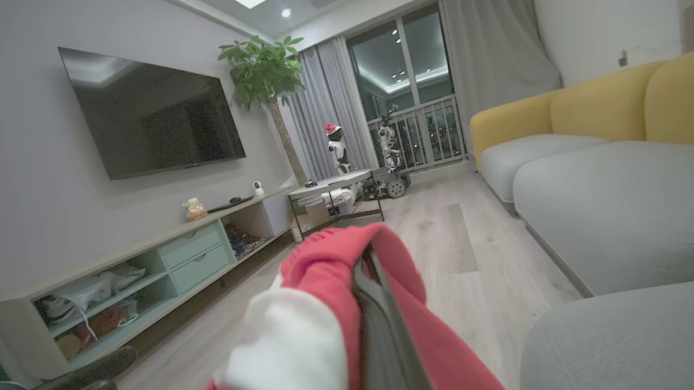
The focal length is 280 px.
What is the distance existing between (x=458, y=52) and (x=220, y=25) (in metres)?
2.655

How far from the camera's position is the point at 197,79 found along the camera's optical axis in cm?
238.5

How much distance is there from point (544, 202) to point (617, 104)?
92.8 cm

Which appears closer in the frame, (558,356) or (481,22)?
(558,356)

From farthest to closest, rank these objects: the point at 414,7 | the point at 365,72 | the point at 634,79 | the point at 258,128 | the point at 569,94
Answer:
the point at 365,72, the point at 414,7, the point at 258,128, the point at 569,94, the point at 634,79

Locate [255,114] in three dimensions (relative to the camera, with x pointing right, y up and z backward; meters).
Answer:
(-0.996, 0.874, -3.137)

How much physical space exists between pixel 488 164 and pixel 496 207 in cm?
37.1

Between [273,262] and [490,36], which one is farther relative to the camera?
[490,36]

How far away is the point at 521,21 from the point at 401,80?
4.876 feet

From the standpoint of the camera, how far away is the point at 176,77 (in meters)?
2.206

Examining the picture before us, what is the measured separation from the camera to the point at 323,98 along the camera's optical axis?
3.932m

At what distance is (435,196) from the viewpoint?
114.05 inches

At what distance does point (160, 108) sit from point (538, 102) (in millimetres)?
3015

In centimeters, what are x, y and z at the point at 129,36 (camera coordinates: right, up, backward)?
(-153.8, 112.4, -200.7)

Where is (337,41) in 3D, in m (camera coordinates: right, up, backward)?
(-0.128, 2.023, -3.793)

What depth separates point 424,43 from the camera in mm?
3773

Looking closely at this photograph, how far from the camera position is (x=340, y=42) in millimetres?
3778

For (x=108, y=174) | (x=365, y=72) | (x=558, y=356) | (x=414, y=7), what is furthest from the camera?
(x=365, y=72)

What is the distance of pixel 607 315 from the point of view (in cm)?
38.7

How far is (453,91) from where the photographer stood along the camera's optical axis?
146.34 inches

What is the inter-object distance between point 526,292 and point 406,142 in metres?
3.238

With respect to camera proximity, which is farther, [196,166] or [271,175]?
[271,175]

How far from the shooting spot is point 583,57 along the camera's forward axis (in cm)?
237.9
